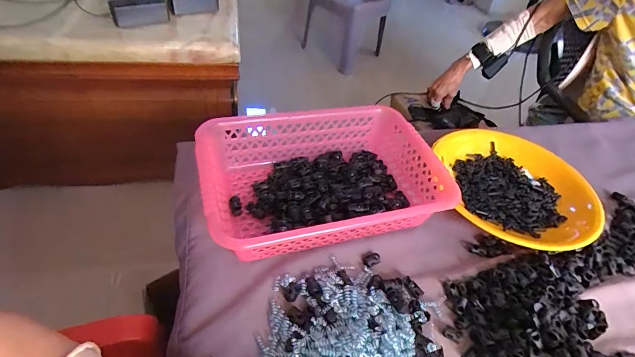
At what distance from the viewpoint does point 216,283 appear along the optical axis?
1.342 feet

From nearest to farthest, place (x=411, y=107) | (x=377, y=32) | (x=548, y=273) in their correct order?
(x=548, y=273)
(x=411, y=107)
(x=377, y=32)

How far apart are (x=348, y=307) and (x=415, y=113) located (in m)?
0.91

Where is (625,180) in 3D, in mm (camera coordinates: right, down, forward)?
(542, 4, 640)

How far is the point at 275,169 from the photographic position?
1.771 ft

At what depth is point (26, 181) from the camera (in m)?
1.08

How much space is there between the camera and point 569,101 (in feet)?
3.20

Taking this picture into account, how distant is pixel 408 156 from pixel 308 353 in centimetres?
30.8

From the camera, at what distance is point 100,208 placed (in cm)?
123.3

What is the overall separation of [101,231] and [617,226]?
143.6cm

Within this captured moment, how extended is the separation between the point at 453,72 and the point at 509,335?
0.79 meters

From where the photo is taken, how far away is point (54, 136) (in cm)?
98.0

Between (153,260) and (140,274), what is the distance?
0.08m

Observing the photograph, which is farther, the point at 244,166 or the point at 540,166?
the point at 540,166

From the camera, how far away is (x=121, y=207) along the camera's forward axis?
4.095ft

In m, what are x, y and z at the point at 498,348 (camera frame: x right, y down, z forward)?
(0.184, 0.174, 0.370)

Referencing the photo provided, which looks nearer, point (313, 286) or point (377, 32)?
point (313, 286)

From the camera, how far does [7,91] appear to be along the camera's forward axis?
821mm

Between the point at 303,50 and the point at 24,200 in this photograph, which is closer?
the point at 24,200

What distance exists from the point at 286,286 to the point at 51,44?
746 millimetres

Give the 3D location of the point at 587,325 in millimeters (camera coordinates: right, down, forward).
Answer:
(310, 169, 419)

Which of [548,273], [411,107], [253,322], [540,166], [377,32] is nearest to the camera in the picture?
[253,322]

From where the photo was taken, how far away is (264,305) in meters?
0.39
